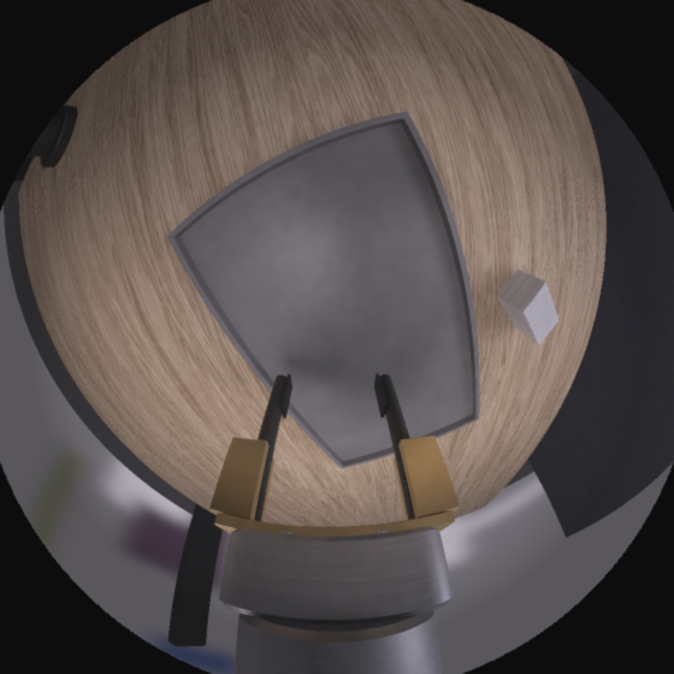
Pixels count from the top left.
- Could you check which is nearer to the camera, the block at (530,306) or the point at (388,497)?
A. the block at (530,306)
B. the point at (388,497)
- A
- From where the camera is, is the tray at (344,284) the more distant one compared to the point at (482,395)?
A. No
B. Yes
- A
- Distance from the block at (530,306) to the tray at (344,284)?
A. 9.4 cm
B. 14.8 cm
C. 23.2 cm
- B
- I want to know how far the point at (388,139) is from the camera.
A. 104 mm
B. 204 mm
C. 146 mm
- A
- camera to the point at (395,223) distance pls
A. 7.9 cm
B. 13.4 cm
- B
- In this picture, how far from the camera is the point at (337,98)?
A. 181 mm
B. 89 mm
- B
